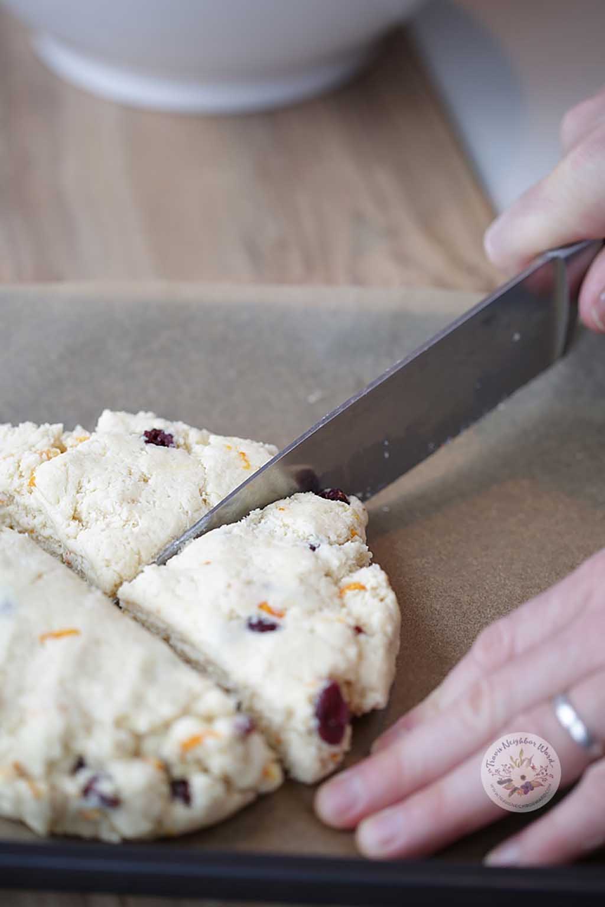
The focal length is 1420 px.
range to the dried cranberry at pixel [332, 714]: 35.2 centimeters
more distant: the surface at [30, 629] or the surface at [244, 464]: the surface at [244, 464]
the surface at [428, 777] camera depth: 34.2 centimeters
distance camera to the surface at [557, 207]: 45.1 centimeters
